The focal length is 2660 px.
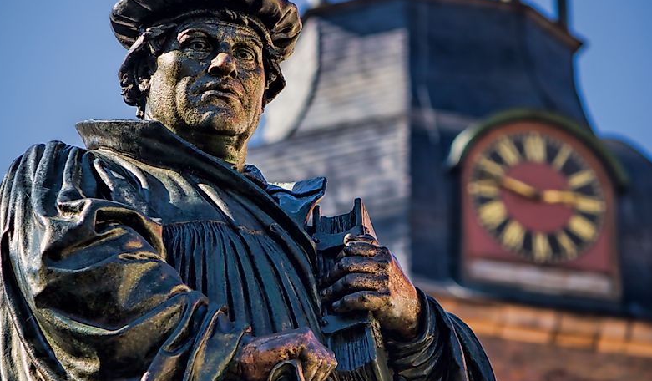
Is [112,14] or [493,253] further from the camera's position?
[493,253]

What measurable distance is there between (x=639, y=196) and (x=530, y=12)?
471 centimetres

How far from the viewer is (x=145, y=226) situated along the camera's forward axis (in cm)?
709

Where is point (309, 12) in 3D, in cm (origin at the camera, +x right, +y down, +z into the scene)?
(-34, -366, 5503)

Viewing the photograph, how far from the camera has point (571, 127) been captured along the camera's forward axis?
5325 centimetres

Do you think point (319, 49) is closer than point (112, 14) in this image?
No

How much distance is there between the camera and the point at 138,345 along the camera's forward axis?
6.79 m

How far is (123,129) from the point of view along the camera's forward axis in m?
7.50

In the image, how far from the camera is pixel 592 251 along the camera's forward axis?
52.9 m

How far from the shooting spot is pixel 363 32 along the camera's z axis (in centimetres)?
5443

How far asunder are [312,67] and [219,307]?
1858 inches

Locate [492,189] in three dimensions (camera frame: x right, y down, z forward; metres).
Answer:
(3.31, -0.02, 53.15)

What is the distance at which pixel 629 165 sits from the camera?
2166 inches

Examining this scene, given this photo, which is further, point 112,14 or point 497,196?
point 497,196

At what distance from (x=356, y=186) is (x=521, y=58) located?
638 centimetres

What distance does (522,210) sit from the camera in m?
52.7

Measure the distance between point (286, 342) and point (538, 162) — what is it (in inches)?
1845

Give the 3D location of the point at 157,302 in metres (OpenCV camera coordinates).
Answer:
(-0.43, 0.29, 6.87)

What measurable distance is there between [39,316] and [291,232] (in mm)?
958

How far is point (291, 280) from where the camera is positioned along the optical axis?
7.32 m

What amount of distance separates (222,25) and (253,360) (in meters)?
1.28
